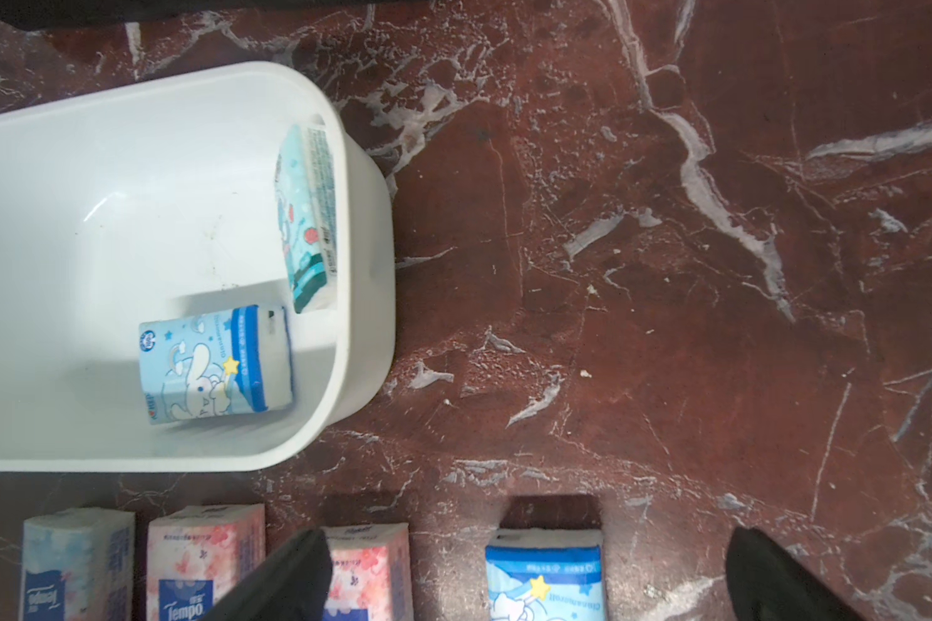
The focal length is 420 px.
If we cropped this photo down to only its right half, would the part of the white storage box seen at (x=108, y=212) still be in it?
No.
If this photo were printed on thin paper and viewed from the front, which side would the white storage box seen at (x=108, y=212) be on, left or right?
Left.
